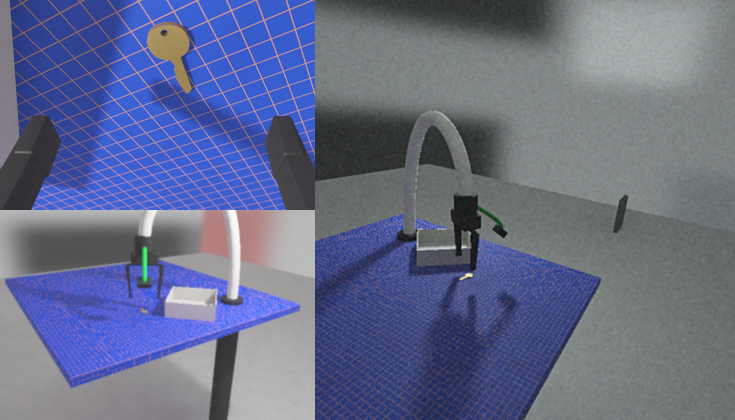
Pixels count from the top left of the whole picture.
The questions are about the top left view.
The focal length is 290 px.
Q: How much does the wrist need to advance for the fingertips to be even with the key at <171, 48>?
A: approximately 4.8 centimeters
